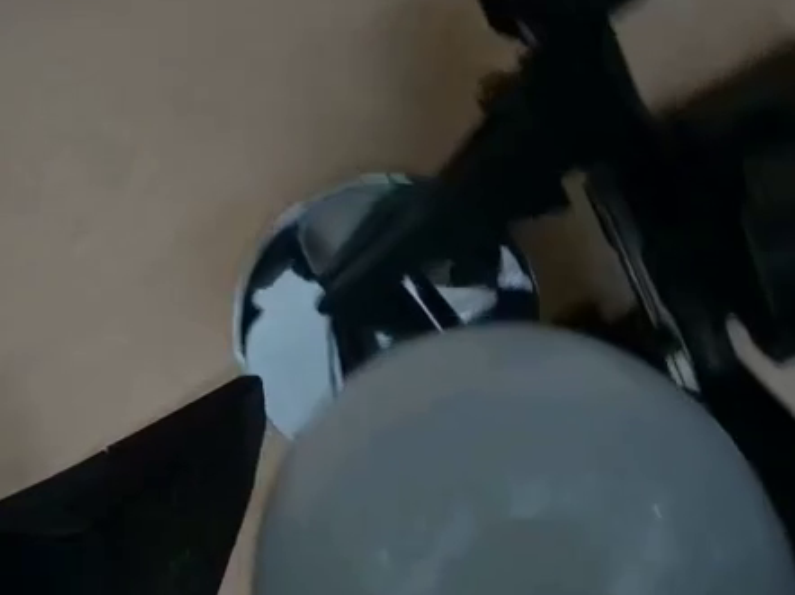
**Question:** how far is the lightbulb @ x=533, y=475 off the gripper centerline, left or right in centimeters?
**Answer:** Right: 0.4 centimeters.

